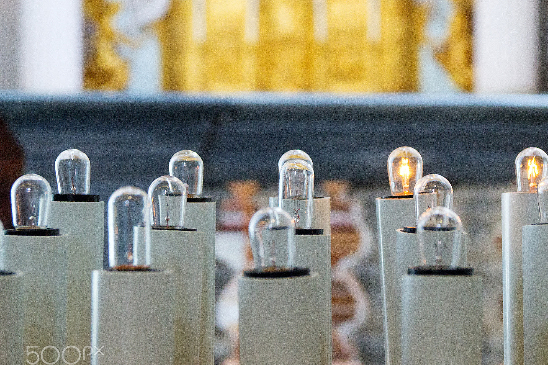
Q: What is the depth separation between the bulb glass dome at pixel (129, 227) and the electric candle tube at pixel (512, 256), the farther of the two? [inches] Return JSON.
A: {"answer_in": 3.8}
Q: Estimate the distance from the camera to pixel (250, 336). [inches] Return JSON.
A: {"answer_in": 21.5}
Q: depth of pixel (284, 294)
[inches] Return JSON.
A: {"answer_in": 21.3}
Q: What is the distance between the camera and pixel (173, 259)? [inches] Return JSON.
A: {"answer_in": 23.3}
Q: what's the real distance pixel (250, 336) to the electric candle tube at pixel (512, 256)
[inches] Return JSON.
A: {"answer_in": 7.2}
Q: Pixel (457, 335): less than 10 inches from camera? Return JSON.
A: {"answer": false}
